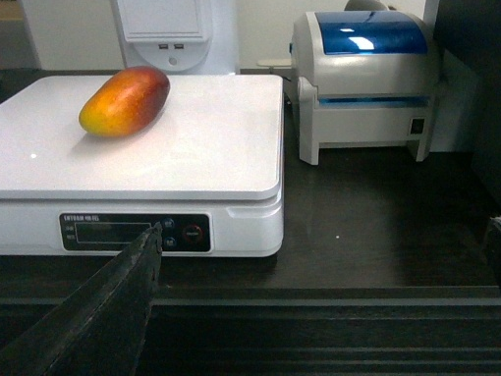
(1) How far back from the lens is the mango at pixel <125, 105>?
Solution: 38.6cm, roughly.
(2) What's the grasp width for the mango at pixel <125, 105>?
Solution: About 5.9cm, judging by the image.
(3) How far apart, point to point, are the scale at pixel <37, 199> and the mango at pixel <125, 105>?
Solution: Straight line: 11.3cm.
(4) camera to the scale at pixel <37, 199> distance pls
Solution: The depth is 34.0cm.
